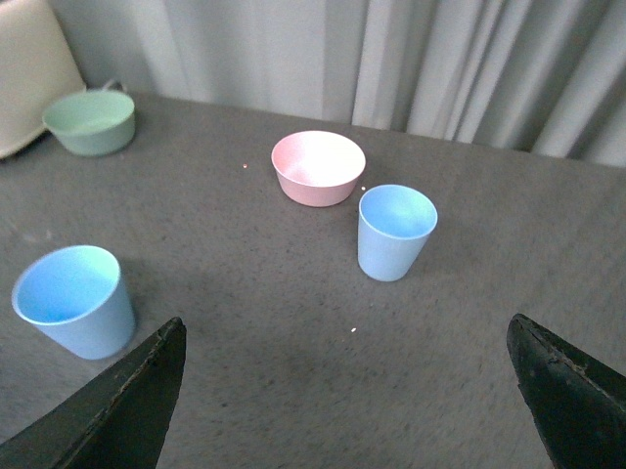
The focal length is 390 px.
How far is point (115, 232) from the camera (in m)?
0.447
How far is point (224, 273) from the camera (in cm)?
41.3
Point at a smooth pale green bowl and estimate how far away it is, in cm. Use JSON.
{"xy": [92, 122], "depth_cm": 58.6}
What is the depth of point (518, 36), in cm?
51.8
